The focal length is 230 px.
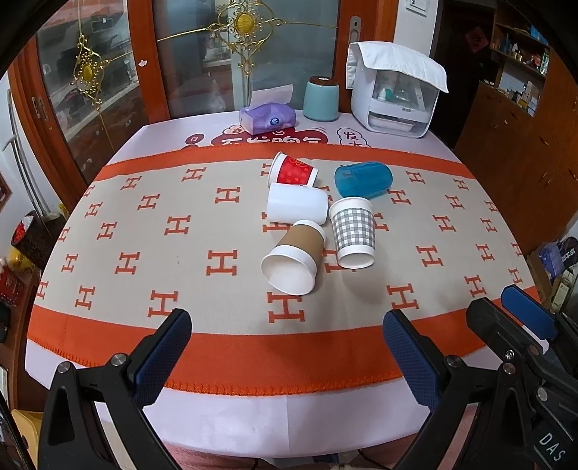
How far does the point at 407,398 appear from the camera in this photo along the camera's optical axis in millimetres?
211

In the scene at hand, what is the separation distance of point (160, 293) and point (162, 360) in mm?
258

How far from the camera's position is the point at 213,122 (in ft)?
2.141

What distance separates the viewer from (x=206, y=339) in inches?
10.12

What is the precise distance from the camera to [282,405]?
0.211 m

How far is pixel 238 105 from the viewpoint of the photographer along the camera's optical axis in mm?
738

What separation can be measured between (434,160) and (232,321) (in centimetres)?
68.7

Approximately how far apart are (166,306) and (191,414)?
0.154 meters

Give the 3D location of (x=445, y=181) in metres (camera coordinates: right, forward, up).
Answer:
(0.422, 0.505, 0.148)

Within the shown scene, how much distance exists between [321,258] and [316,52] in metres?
0.709

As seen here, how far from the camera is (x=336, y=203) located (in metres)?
0.337

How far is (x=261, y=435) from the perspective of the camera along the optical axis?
185 millimetres

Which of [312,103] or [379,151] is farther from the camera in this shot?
[312,103]

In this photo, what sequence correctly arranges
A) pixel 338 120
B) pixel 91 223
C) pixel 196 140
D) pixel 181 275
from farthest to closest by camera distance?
pixel 338 120, pixel 196 140, pixel 91 223, pixel 181 275

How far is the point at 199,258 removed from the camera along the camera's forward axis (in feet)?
1.093

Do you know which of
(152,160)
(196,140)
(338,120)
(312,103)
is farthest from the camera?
(338,120)

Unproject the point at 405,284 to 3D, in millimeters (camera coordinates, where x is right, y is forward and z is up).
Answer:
(182, 317, -74)

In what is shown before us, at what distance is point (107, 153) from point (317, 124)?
153.9cm

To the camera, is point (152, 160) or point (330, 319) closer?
point (330, 319)

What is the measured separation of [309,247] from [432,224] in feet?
0.961

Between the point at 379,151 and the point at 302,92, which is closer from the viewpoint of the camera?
the point at 379,151

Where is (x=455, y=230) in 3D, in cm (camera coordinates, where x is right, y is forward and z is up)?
(35.2, 39.4, 1.4)

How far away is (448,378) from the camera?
55 millimetres
